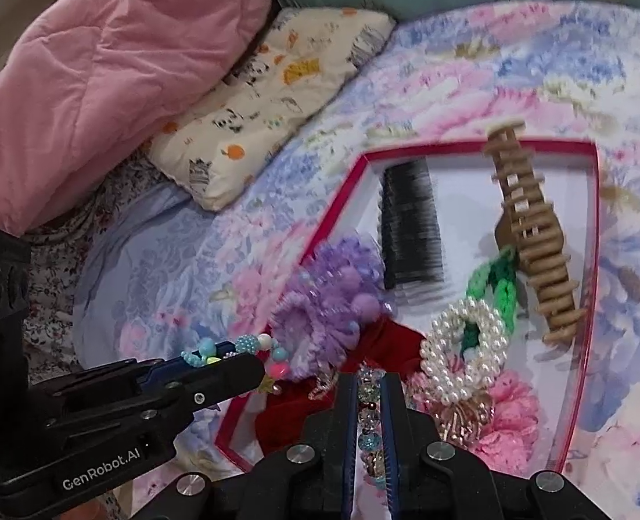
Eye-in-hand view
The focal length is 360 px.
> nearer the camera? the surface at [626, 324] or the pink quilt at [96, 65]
the surface at [626, 324]
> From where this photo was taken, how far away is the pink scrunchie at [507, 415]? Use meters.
0.132 m
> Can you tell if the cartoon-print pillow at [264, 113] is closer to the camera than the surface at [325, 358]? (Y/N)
N
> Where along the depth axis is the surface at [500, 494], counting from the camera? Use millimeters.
57 mm
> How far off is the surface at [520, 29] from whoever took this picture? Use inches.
12.8 in
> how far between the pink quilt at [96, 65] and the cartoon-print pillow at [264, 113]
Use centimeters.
29.3 cm
